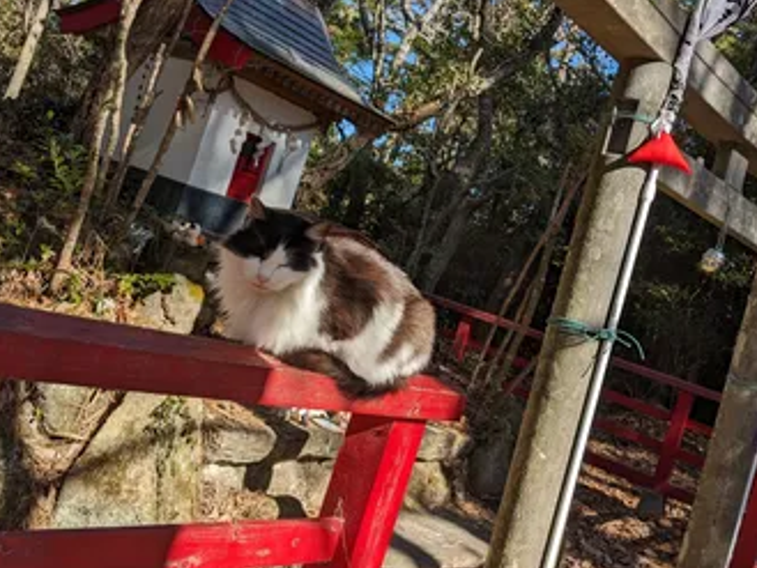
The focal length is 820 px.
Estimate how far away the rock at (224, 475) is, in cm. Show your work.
Edge pixels: (201, 476), (244, 478)
Actual span ≈ 23.7 cm
Span in the image = √((244 − 201)² + (478 − 476)²) = 43 px
Depth = focal length × actual span / span in the image = 820 × 23.7 / 43 = 452.0 cm
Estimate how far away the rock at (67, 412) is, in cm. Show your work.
Edge pixels: (33, 399), (112, 399)
Actual span ≈ 37.9 cm
Span in the image = 112 − 33 = 79 px
Depth = focal length × actual span / span in the image = 820 × 37.9 / 79 = 393.4 cm
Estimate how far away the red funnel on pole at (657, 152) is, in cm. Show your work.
Edge pixels: (624, 158), (690, 168)
Actual span ≈ 25.7 cm
Span in the image = √((690 − 624)² + (168 − 158)²) = 67 px
Depth = focal length × actual span / span in the image = 820 × 25.7 / 67 = 314.5 cm
